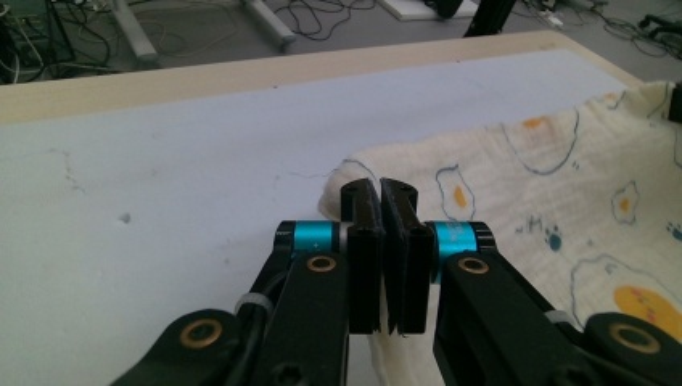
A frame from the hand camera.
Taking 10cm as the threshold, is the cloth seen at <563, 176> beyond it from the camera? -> Yes.
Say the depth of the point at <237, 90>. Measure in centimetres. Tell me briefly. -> From the lens, the point at <237, 90> is about 27.4cm away.
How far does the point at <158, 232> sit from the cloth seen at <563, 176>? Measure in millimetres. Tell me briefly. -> The straight-line distance between the cloth seen at <563, 176> and the point at <158, 232> is 236mm.
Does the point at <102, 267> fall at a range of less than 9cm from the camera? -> No.
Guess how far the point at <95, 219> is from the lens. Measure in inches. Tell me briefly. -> The camera sees the point at <95, 219> at a depth of 6.9in.
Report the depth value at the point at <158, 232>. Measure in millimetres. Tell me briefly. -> The range from the camera to the point at <158, 232> is 177mm.
